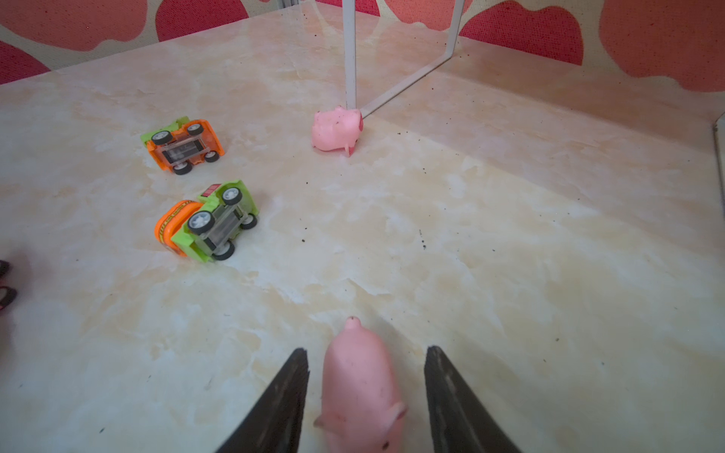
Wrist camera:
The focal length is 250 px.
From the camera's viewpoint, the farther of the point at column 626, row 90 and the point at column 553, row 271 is the point at column 626, row 90.
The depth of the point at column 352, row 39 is 20.0 cm.
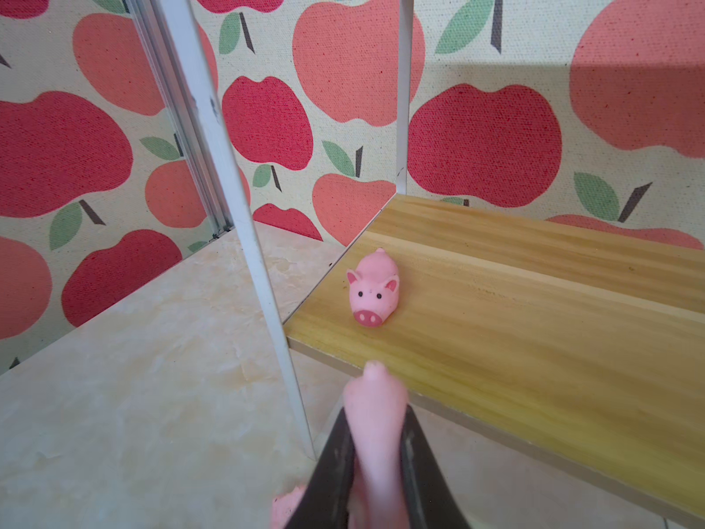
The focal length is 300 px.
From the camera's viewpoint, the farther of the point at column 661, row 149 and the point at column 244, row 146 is the point at column 244, row 146.
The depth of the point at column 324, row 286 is 21.5 cm.
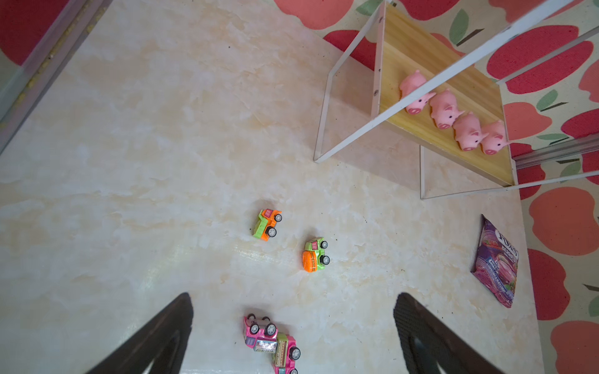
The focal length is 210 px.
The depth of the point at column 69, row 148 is 26.3 cm.
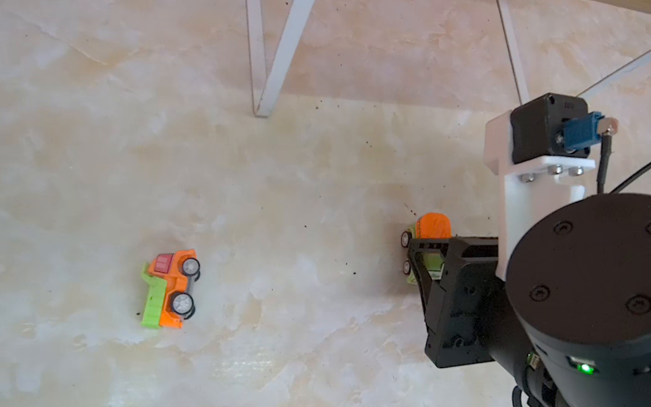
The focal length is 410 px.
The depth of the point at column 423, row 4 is 44.8 cm.
